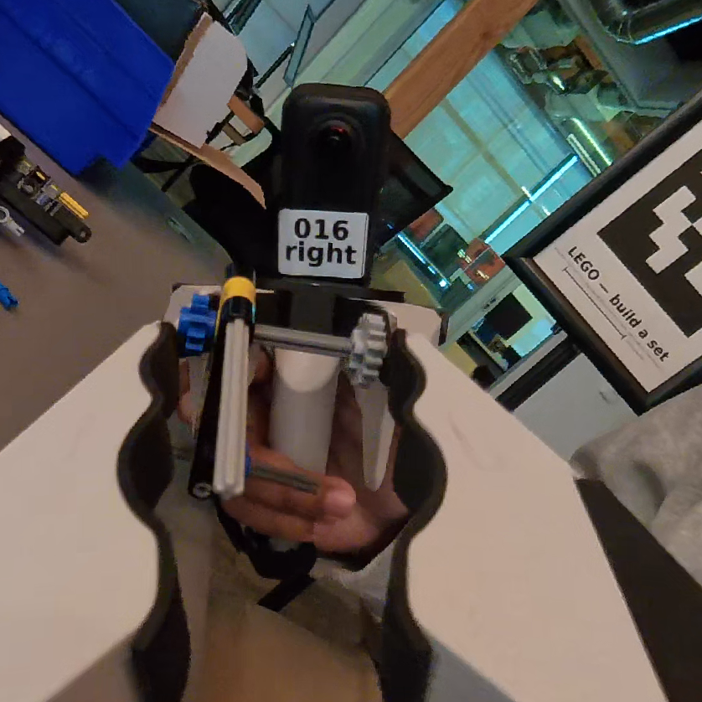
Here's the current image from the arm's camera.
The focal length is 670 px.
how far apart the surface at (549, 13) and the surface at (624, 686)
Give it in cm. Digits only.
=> 595.7
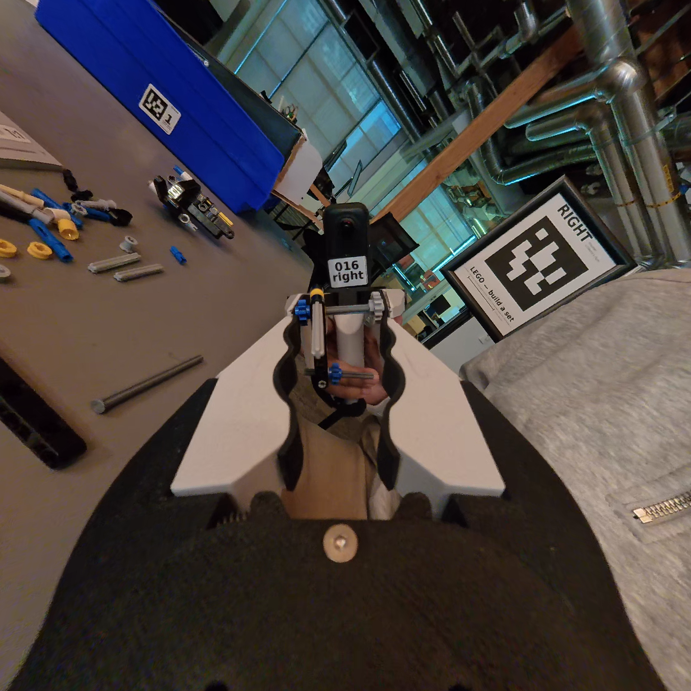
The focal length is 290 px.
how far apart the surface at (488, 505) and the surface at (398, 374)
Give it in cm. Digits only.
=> 4.7
